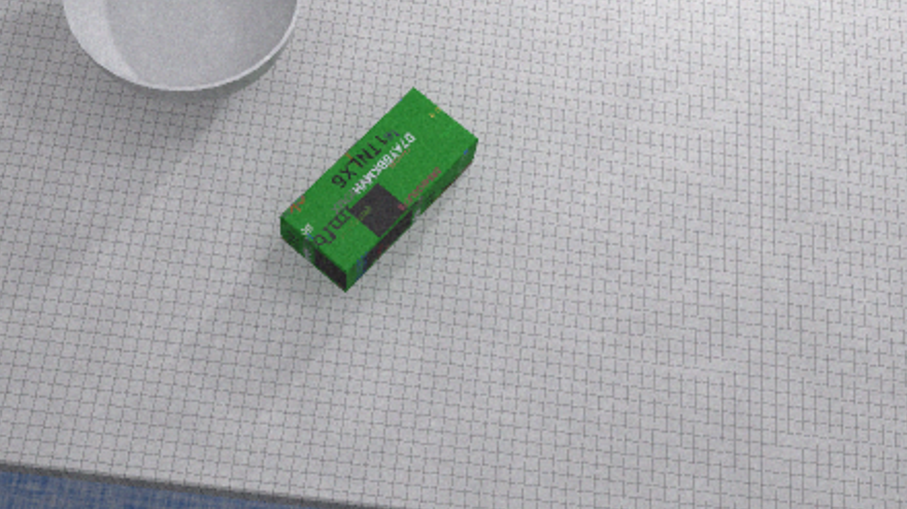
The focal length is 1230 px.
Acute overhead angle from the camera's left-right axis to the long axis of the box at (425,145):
50°
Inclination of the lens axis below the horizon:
67°
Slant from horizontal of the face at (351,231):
0°
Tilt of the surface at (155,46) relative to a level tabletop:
3°
